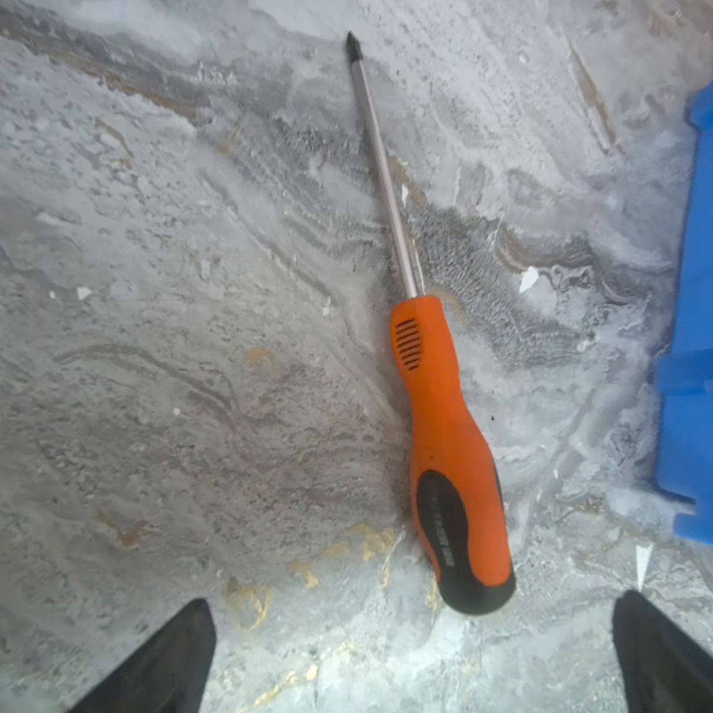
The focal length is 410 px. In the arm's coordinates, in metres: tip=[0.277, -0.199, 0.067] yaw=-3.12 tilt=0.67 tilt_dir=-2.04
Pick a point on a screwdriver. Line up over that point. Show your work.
Screwdriver: pixel (455, 494)
Going straight down, the gripper lands at: (356, 547)
Error right in the picture ≈ 0.024 m
Error up in the picture ≈ 0.019 m
Picture right, in the arm's axes = (cos(yaw), sin(yaw)) = (cos(-3.12), sin(-3.12)) = (-1.000, -0.022)
Picture up, in the arm's axes = (-sin(yaw), cos(yaw)) = (0.022, -1.000)
Move = error right * picture right + error up * picture up = 0.024 * (-1.000, -0.022) + 0.019 * (0.022, -1.000) = (-0.024, -0.020) m
Goal = tip + move = (0.277, -0.199) + (-0.024, -0.020) = (0.253, -0.219) m
Length of the move = sqrt((-0.024)^2 + (-0.020)^2) = 0.031 m
Lined up already (within 0.02 m)? 0.031 >= 0.02, so no
